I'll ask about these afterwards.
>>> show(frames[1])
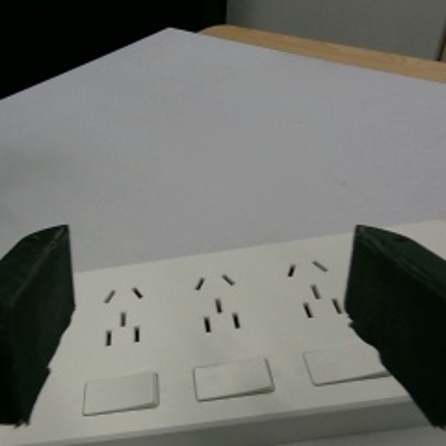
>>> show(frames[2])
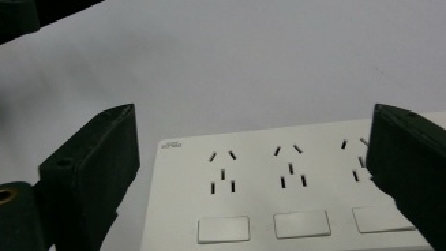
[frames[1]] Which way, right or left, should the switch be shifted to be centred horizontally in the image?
right
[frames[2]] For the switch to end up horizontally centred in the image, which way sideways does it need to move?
left
